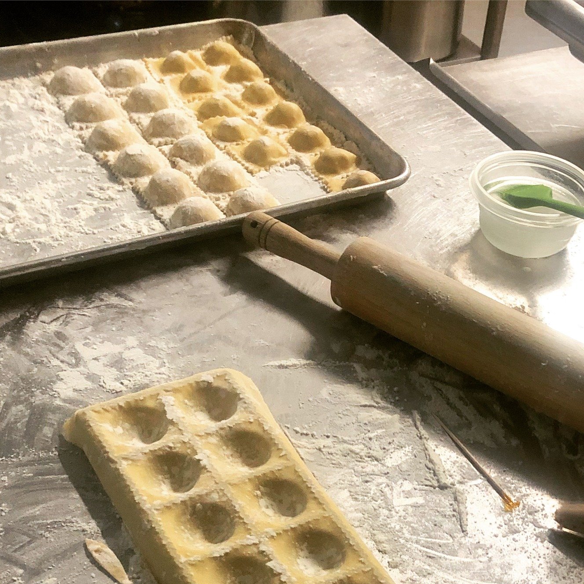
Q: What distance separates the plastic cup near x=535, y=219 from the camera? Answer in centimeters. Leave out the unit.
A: 117
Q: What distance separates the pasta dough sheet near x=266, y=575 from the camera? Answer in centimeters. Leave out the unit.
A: 90
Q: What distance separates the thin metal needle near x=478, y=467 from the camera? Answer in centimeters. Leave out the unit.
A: 101
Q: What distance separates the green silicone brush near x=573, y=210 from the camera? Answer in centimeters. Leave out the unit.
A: 114
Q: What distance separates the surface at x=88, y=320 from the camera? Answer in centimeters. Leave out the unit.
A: 109
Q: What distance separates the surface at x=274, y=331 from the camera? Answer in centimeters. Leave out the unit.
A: 110
